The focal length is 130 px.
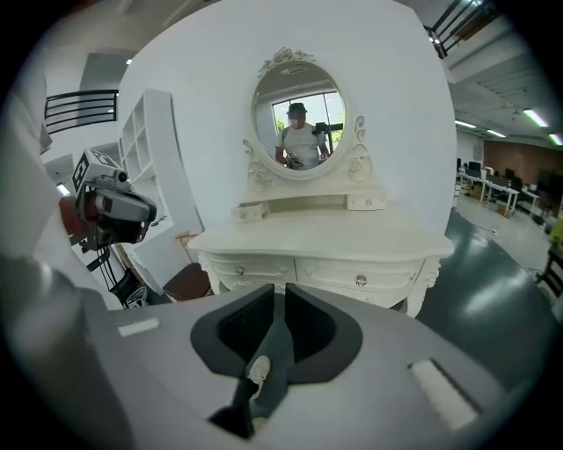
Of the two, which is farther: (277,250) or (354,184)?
(354,184)

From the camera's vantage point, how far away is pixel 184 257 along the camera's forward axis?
37.73 inches

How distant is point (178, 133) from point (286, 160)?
1.02 metres

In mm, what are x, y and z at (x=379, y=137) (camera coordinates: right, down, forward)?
(458, -403, 478)

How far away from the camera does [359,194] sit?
1.690 feet

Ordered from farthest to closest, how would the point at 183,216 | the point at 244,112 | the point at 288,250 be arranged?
the point at 183,216 > the point at 244,112 > the point at 288,250

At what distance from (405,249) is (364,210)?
28.8 cm

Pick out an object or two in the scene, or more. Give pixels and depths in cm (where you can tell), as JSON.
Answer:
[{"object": "dressing table", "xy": [325, 237], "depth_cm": 40.4}, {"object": "mirror", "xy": [300, 119]}]

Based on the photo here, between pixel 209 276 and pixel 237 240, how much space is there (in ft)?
1.07

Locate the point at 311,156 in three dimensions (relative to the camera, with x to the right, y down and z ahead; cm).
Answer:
(15.7, -35.4, 64.9)

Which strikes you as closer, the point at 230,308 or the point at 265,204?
the point at 230,308

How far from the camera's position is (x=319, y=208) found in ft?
2.10

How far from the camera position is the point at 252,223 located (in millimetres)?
616

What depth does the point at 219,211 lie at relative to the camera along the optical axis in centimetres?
103.8

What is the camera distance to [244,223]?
2.075 ft

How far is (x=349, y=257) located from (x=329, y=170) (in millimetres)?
461

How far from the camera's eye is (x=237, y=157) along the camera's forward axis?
2.544 ft

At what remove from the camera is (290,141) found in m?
0.66
